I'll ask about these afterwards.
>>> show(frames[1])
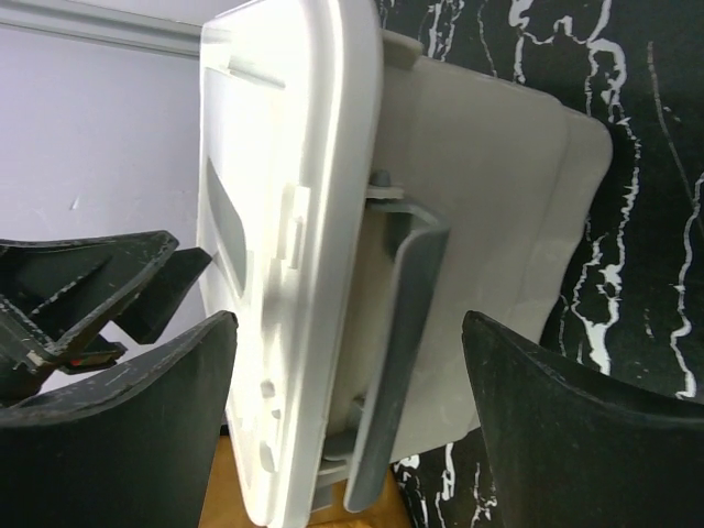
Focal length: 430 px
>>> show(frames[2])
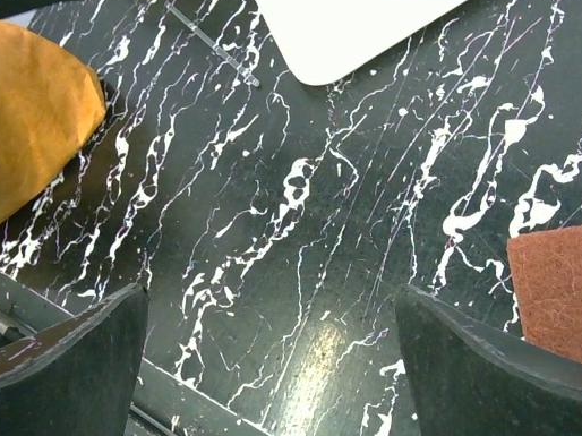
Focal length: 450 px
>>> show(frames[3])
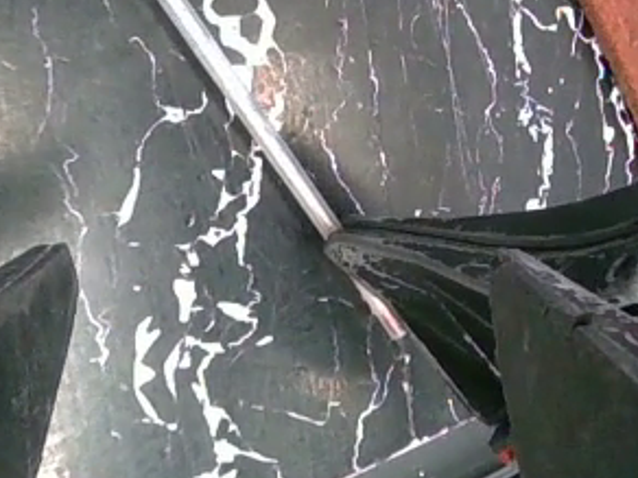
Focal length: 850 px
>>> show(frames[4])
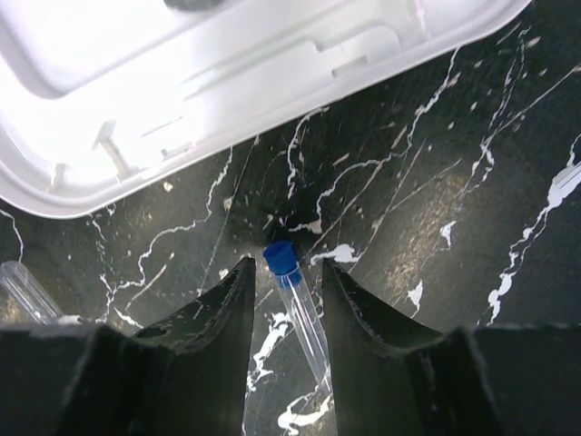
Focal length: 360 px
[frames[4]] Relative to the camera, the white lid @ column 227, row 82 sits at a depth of 12.7 cm.
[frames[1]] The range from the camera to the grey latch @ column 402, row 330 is 12.1 cm.
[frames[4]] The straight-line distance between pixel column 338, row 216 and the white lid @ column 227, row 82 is 7.0 cm.
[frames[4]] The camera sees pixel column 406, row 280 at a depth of 16.6 cm.
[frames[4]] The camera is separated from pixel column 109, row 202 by 14.2 cm.
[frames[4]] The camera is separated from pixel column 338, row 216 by 15.6 cm.
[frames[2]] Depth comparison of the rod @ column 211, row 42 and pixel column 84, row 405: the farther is the rod @ column 211, row 42.
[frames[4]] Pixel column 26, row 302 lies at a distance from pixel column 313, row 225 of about 15.1 cm.
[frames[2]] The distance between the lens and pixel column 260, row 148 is 39.0 cm.
